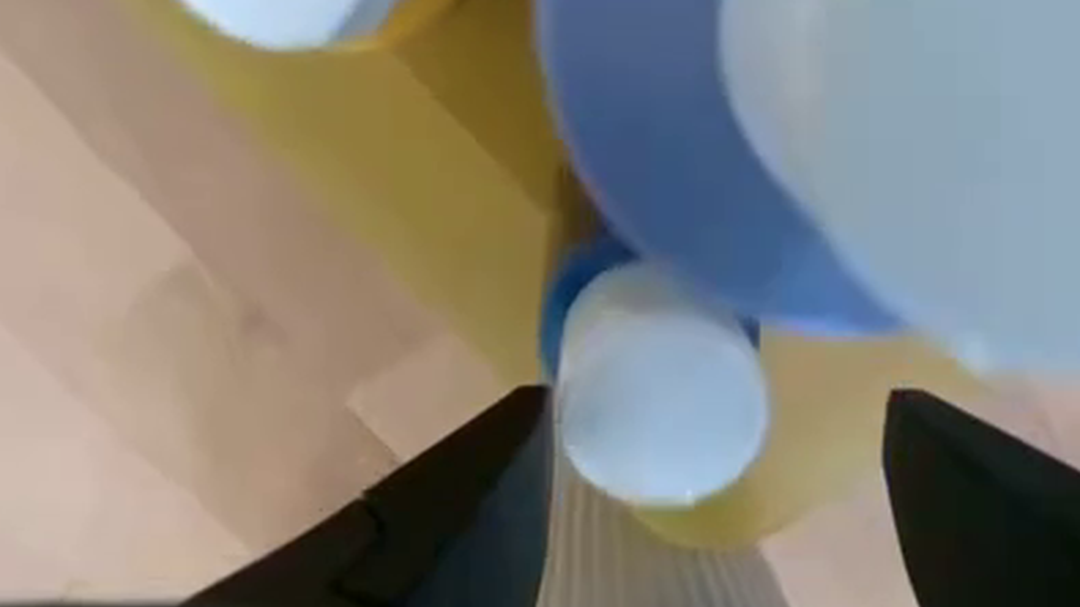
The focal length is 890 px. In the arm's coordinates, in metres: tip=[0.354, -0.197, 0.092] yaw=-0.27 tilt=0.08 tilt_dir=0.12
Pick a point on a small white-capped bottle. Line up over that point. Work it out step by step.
Small white-capped bottle: pixel (657, 406)
Where the gripper would land: (728, 413)
Gap right in the image ≈ -0.010 m
Gap up in the image ≈ 0.001 m
Image right, in the arm's axes = (cos(yaw), sin(yaw)) = (cos(-0.27), sin(-0.27)) = (0.964, -0.267)
Image up, in the arm's axes = (-sin(yaw), cos(yaw)) = (0.267, 0.964)
Move = gap right × image right + gap up × image up = -0.010 × (0.964, -0.267) + 0.001 × (0.267, 0.964) = (-0.009, 0.004) m
New position = tip + move = (0.354, -0.197) + (-0.009, 0.004) = (0.345, -0.193) m
Length of the move = √((-0.009)² + 0.004²) = 0.010 m
Lined up to begin with (within 0.02 m)? 0.010 < 0.02, so yes
